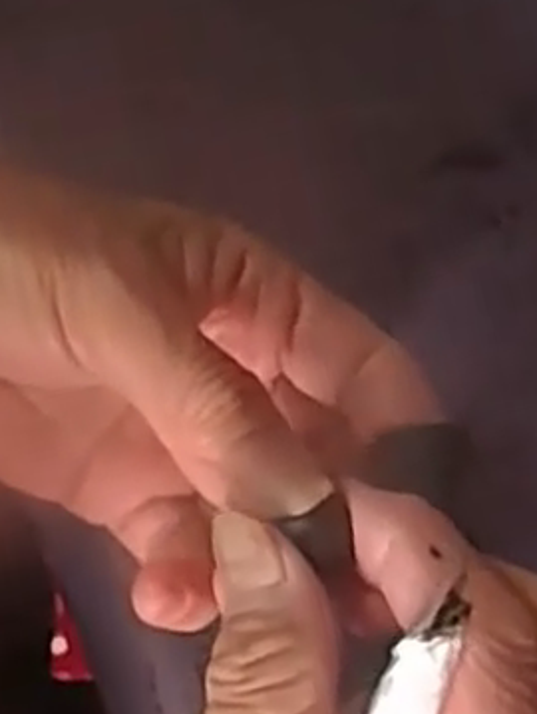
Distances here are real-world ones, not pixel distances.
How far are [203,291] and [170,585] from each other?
0.194ft

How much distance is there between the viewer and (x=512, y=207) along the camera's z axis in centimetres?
33.8

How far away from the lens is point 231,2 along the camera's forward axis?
337 millimetres

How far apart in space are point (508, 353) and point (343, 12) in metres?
0.101

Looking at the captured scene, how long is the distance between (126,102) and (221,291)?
8.8 cm

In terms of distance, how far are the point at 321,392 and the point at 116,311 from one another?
0.182 feet

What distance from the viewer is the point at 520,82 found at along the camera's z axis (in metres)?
0.339

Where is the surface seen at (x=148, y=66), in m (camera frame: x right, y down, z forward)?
(-0.032, -0.078, 0.332)

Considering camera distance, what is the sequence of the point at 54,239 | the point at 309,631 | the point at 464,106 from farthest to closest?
the point at 464,106 → the point at 54,239 → the point at 309,631

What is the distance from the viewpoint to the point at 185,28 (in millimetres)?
334

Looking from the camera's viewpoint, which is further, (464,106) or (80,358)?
(464,106)

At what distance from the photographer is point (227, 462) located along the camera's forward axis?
0.771 ft

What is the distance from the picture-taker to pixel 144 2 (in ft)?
1.096

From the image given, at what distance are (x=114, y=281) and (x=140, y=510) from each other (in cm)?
6.4

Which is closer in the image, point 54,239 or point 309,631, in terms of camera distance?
point 309,631

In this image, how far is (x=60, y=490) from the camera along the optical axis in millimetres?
286

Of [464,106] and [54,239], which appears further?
[464,106]

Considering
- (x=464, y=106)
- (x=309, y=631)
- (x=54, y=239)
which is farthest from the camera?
(x=464, y=106)

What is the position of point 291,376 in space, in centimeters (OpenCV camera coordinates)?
(0.5, 0.4, 27.4)

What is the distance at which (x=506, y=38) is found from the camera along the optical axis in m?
0.341

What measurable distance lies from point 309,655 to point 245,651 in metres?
0.011

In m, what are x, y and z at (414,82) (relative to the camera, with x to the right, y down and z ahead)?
(0.039, -0.074, 0.337)

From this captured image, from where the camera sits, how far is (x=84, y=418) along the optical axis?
277 mm
